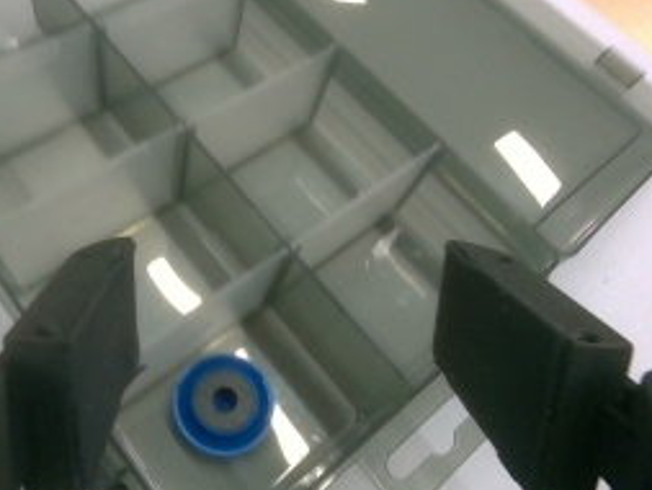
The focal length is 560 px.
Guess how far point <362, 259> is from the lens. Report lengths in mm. 203
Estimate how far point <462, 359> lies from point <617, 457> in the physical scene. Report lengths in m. 0.028
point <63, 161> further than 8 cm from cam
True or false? True.
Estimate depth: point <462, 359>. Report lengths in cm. 9.6
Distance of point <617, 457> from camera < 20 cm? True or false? True.
